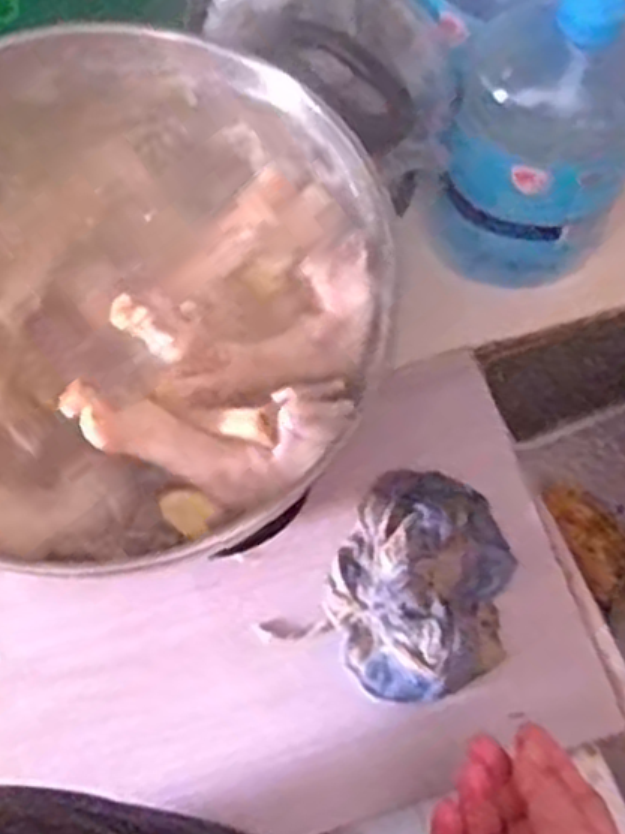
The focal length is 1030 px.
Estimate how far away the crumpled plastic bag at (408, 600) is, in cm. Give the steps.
Endpoints: (420, 470), (420, 703)
Physical size ≈ 14.3 cm
Apparent size = 703 - 470 = 233 px
Distance from the camera = focal length × physical size / apparent size = 1030 × 14.3 / 233 = 63.2 cm
